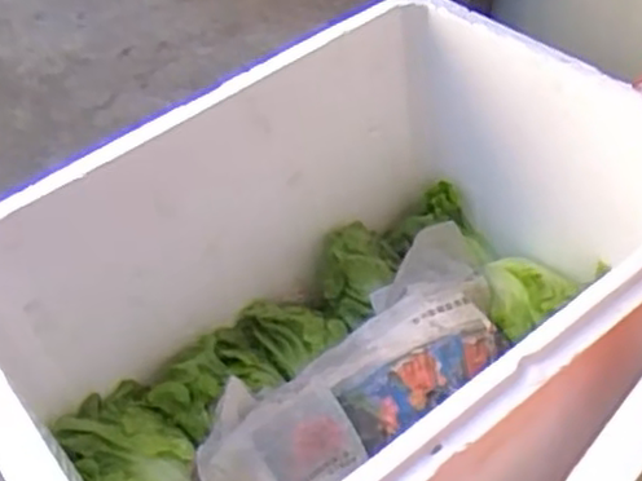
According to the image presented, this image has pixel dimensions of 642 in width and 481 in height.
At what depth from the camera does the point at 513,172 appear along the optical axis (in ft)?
3.160

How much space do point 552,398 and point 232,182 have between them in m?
0.423

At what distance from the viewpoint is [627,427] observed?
1.618ft

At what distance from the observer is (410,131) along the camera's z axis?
99.4 centimetres

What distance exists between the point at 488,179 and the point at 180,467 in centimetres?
47.7

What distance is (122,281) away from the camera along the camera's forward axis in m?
0.821

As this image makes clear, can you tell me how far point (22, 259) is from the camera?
0.733m

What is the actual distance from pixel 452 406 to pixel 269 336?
46.9cm

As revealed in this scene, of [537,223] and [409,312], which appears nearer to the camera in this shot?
[409,312]

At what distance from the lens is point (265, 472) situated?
779 millimetres

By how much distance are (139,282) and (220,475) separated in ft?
0.665

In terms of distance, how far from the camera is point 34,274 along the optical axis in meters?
0.753

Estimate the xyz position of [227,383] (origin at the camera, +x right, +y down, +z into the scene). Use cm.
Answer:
(-9.8, 14.9, 88.2)

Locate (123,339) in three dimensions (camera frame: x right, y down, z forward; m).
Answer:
(-0.206, 0.103, 0.882)

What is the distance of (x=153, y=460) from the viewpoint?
0.862 metres

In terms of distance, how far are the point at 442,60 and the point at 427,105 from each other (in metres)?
0.065

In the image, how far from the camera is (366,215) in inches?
41.49

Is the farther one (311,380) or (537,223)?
(537,223)

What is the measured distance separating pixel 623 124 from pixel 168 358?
0.538 metres

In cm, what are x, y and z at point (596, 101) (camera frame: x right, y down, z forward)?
(26.3, -13.3, 78.8)
